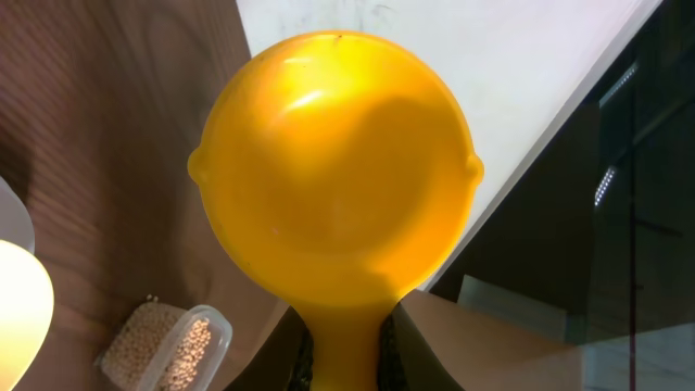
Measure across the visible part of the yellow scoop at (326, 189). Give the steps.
Actual span ≈ 6.7 cm
Opposite edges: (272, 292), (402, 49)
Span in pixels = sqrt((402 - 272)^2 + (292 - 49)^2) = 276 px
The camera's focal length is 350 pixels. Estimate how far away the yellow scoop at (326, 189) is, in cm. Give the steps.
Depth = focal length * actual span / span in pixels = 350 * 6.7 / 276 = 8.5 cm
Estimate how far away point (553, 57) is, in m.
0.304
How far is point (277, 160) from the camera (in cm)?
9.0
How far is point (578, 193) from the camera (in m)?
1.086
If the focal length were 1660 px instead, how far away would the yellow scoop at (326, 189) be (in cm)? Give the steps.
Depth = focal length * actual span / span in pixels = 1660 * 6.7 / 276 = 40.3 cm
